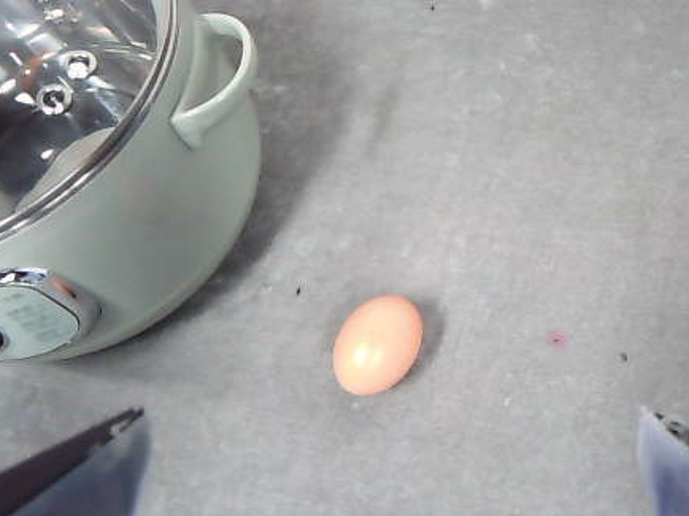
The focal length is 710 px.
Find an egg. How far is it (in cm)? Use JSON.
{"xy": [377, 343], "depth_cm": 37.6}
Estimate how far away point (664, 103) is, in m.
0.451
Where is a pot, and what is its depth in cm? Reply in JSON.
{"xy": [81, 229], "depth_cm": 34.4}
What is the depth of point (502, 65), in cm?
48.8
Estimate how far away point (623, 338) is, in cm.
39.0
